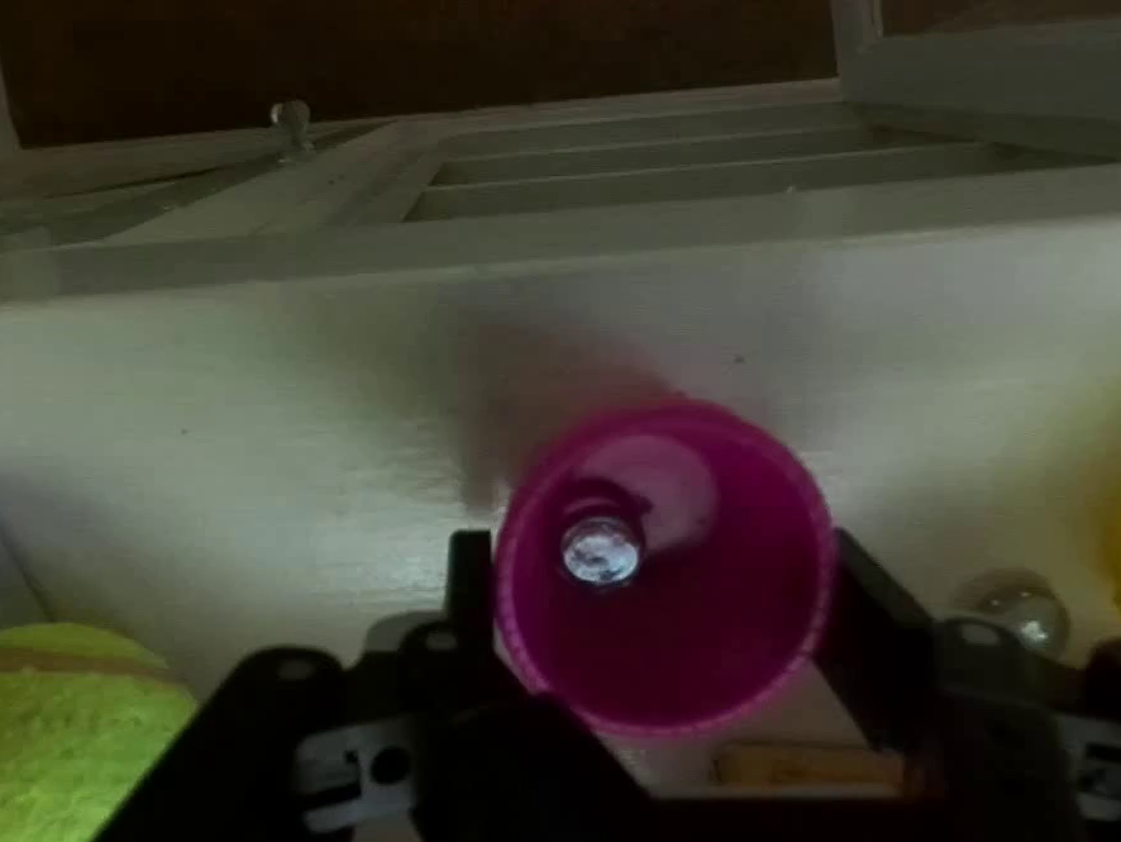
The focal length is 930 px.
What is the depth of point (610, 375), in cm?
17.2
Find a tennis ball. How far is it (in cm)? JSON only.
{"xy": [12, 760], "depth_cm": 14.9}
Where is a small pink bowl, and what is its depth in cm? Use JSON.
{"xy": [680, 609], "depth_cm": 17.0}
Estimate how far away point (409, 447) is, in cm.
17.8
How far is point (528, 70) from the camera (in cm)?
114.9
